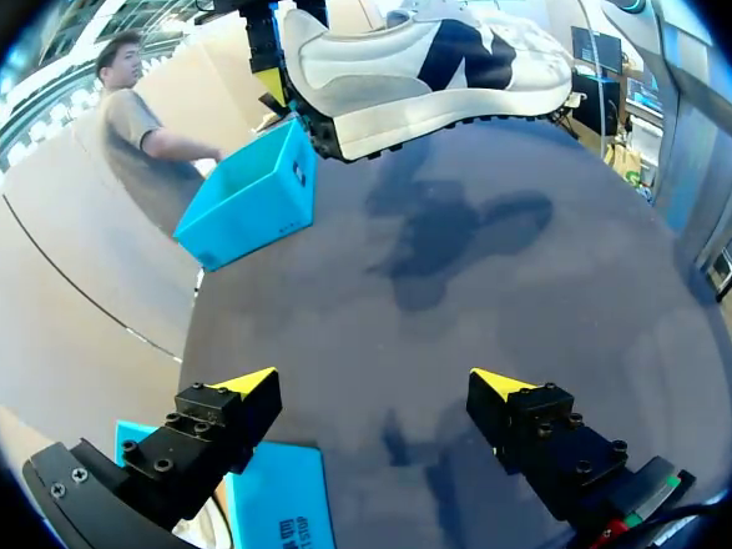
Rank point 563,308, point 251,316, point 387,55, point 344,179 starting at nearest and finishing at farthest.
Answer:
1. point 387,55
2. point 563,308
3. point 251,316
4. point 344,179

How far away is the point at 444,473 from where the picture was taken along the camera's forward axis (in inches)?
7.96

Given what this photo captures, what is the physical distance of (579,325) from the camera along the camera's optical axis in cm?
23.2

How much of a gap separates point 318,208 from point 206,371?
40.1 cm

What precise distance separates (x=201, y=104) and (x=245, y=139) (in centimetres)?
64.5

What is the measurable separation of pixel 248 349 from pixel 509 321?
384 mm

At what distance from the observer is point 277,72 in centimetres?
14.0

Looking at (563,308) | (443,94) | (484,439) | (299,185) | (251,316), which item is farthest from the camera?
(299,185)

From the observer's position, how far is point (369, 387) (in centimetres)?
29.0

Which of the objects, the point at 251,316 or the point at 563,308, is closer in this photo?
the point at 563,308

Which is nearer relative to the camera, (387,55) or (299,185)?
(387,55)

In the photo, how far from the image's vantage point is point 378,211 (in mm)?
473

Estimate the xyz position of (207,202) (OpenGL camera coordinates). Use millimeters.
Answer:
(-441, 197, -619)

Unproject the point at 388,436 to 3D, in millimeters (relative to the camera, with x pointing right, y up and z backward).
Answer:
(23, -176, -248)

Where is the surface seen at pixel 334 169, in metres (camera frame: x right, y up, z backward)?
(-0.082, 0.271, -0.640)

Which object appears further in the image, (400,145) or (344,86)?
(400,145)

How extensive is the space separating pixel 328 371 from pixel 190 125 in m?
2.63

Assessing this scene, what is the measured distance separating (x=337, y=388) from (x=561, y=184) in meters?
0.49

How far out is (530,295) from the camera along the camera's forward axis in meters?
0.28

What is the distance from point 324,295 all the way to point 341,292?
2.7 centimetres

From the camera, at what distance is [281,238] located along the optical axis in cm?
53.7

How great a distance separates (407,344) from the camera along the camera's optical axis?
1.006 ft

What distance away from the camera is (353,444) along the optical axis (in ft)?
0.83
